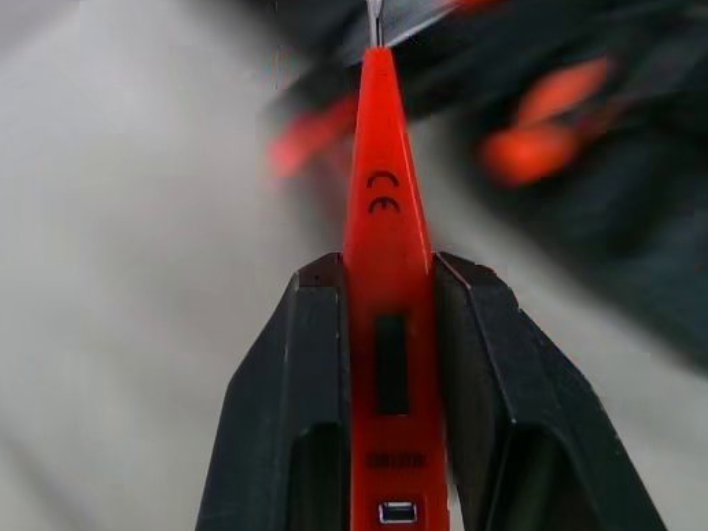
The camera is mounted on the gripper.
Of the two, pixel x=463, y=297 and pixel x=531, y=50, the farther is pixel x=531, y=50.
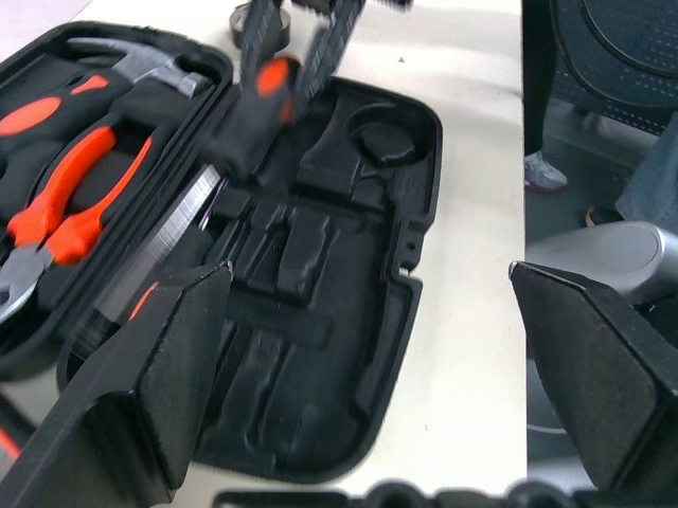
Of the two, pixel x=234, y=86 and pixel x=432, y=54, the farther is pixel x=432, y=54.
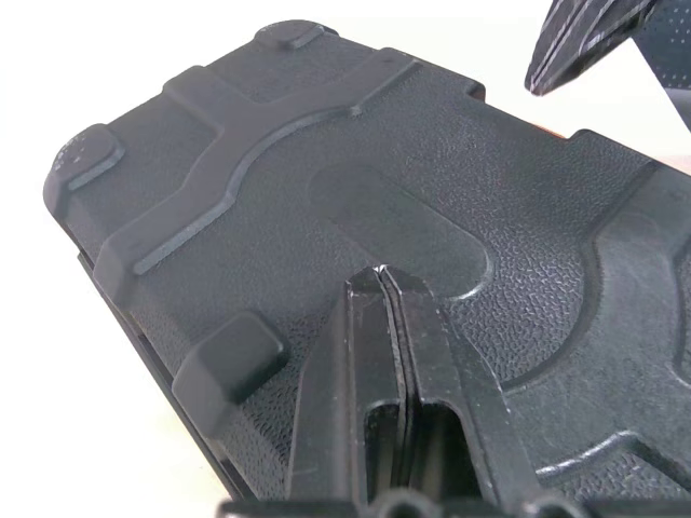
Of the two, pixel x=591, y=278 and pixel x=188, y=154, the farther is pixel x=188, y=154.
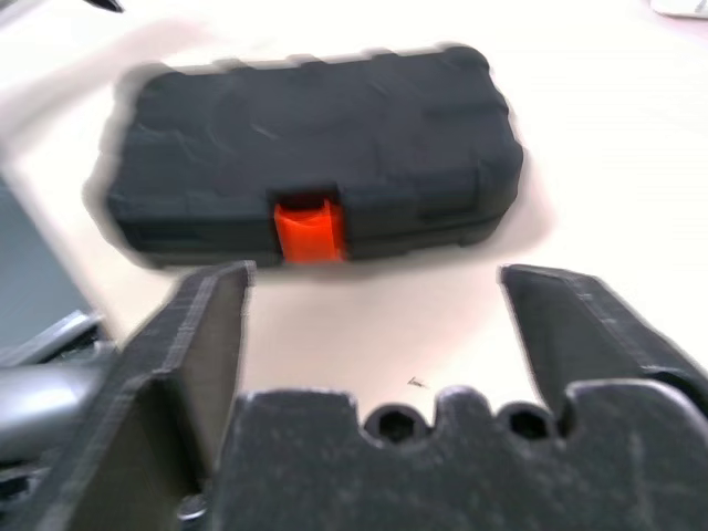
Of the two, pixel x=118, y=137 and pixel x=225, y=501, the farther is pixel x=118, y=137.
